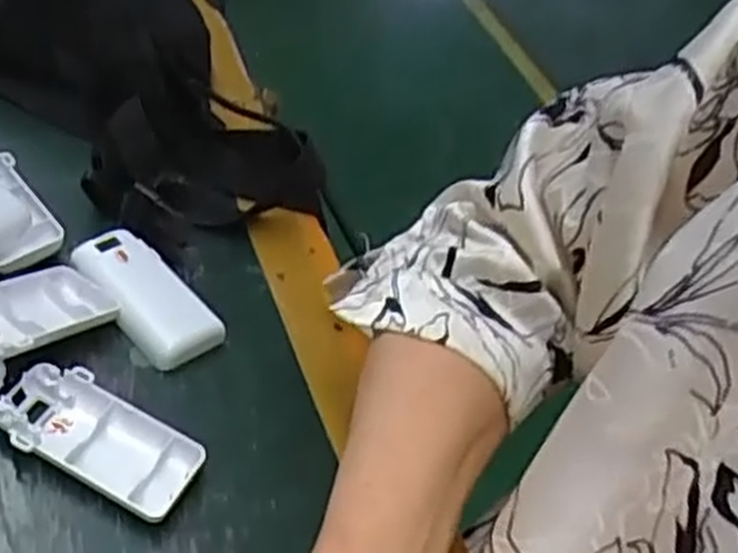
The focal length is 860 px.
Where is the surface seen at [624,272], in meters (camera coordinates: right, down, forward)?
(0.079, 0.001, 0.316)

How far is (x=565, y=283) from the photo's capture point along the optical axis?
1.174 feet

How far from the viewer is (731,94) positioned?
0.284m

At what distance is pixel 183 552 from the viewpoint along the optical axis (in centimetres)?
35.3

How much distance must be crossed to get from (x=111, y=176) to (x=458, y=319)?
0.239 m

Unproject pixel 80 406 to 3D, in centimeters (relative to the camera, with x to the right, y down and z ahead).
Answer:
(-13.7, 6.1, 38.6)

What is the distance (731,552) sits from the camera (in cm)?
23.3

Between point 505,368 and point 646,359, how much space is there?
0.100 m

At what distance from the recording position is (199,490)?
1.234 feet

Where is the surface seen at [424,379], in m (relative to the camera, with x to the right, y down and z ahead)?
(0.018, 0.040, 0.337)

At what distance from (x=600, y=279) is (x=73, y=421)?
0.229 metres

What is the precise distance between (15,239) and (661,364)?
1.103 feet

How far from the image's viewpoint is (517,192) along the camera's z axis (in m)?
0.366

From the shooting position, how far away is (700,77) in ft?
1.004

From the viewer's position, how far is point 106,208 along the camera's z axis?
0.494 m

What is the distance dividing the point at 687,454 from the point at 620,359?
31mm

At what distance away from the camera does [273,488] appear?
0.392m

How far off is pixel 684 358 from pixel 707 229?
1.34 inches
